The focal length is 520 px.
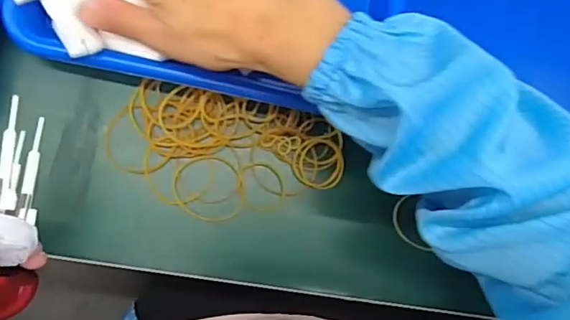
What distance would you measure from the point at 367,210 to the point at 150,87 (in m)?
0.18

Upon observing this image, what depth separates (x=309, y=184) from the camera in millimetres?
354

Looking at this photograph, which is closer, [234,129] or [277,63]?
[277,63]

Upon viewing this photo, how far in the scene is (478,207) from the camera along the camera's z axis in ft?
0.83

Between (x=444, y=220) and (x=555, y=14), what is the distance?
0.805 ft

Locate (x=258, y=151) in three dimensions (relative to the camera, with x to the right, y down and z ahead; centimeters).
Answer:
(-1.9, -0.6, 35.7)

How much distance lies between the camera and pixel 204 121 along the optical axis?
1.135 feet

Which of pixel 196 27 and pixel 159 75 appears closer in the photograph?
pixel 196 27

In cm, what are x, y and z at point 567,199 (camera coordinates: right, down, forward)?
(13.4, 1.9, 24.7)

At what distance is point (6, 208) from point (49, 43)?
14.8 cm

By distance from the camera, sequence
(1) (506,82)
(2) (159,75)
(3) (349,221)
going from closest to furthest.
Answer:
(1) (506,82) → (2) (159,75) → (3) (349,221)

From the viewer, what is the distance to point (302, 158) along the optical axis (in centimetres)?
35.4

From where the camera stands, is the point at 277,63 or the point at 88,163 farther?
the point at 88,163

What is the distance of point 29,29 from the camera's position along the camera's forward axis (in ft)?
1.06

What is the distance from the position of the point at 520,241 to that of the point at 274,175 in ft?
0.53

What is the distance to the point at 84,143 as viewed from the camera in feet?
1.12

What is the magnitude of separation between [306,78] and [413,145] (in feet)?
0.21

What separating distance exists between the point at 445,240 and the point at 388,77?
0.09m

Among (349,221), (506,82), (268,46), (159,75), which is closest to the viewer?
(506,82)

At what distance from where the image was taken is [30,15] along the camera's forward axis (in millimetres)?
323

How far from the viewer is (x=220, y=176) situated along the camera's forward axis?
0.35m

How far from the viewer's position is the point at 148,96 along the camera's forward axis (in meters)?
0.35

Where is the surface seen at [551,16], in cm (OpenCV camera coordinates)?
(21.2, -11.4, 41.3)
